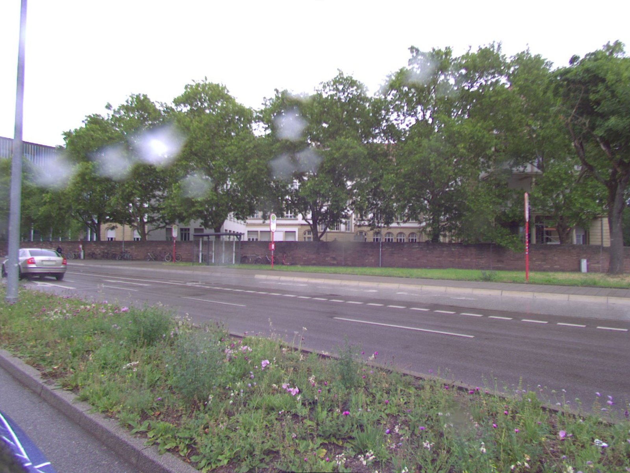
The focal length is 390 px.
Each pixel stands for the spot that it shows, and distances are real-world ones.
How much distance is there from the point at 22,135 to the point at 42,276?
9.58 meters

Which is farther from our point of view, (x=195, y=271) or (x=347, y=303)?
(x=195, y=271)

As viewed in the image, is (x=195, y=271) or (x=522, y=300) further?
(x=195, y=271)

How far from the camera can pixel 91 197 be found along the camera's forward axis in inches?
1676

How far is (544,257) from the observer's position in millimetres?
33679

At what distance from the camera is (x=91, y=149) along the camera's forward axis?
39.6 metres

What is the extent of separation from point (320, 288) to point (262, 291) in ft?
8.68

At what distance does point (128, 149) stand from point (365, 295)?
36.7 meters

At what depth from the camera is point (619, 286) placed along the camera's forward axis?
13861mm

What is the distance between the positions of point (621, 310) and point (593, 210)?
2030cm

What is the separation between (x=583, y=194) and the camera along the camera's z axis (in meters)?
29.6

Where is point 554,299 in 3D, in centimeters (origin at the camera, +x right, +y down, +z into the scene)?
(768, 197, 1247)

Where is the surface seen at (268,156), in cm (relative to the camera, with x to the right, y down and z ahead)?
(-388, -647, 3281)

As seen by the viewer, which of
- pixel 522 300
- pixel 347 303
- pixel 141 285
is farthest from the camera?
pixel 141 285

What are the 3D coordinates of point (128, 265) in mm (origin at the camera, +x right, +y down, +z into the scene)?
(-17419, 2644, 37006)

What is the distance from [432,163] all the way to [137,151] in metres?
29.9

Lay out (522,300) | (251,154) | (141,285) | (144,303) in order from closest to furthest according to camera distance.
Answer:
(144,303) < (522,300) < (141,285) < (251,154)

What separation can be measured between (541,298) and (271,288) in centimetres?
1016

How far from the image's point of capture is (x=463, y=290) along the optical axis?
14383 millimetres

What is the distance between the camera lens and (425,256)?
35.1 meters

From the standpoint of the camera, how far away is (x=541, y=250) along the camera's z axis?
33687 mm

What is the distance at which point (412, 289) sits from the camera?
51.5 ft

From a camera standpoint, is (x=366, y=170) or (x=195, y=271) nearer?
(x=195, y=271)
